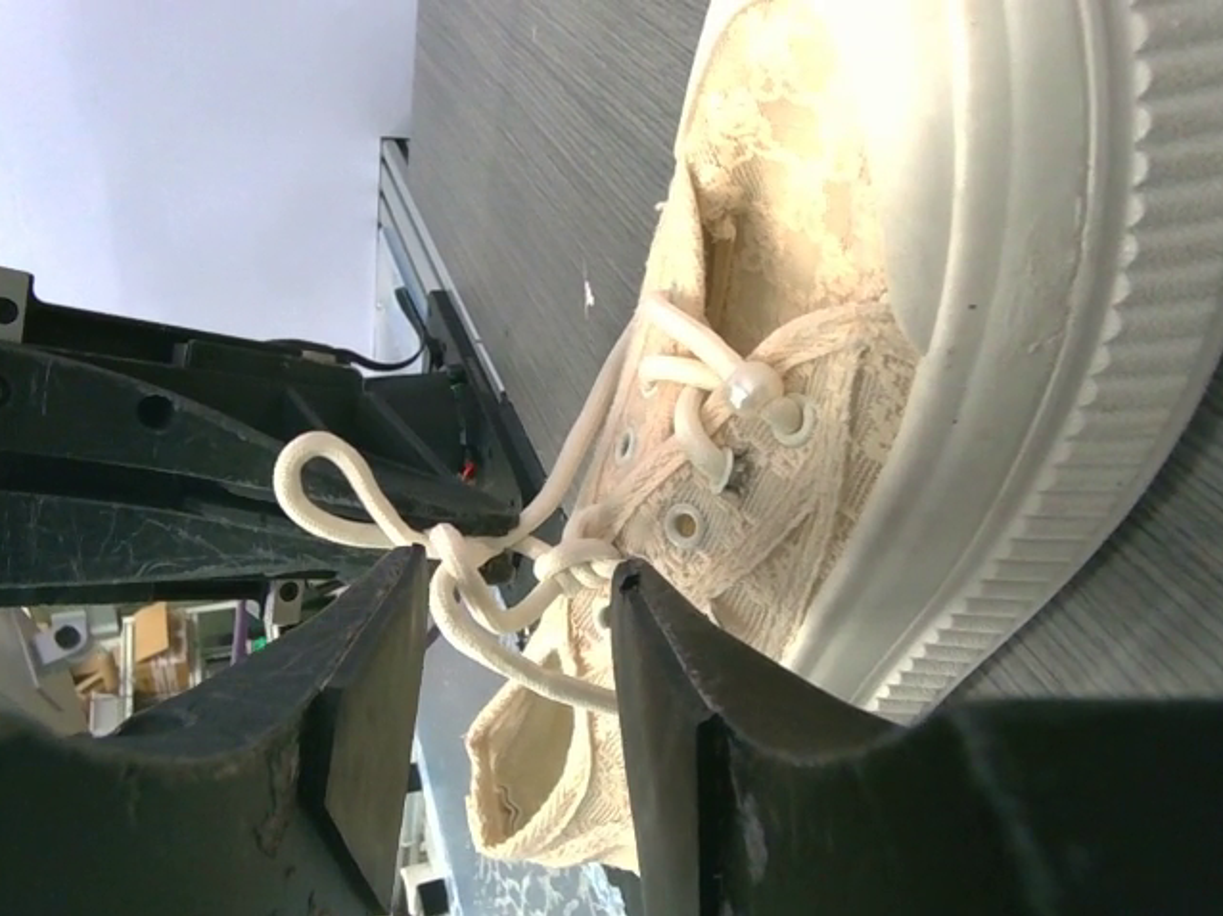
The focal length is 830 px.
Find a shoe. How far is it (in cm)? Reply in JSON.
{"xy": [896, 393], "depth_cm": 12.1}
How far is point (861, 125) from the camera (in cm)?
11.2
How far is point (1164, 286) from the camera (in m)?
0.11
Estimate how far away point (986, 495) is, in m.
0.12
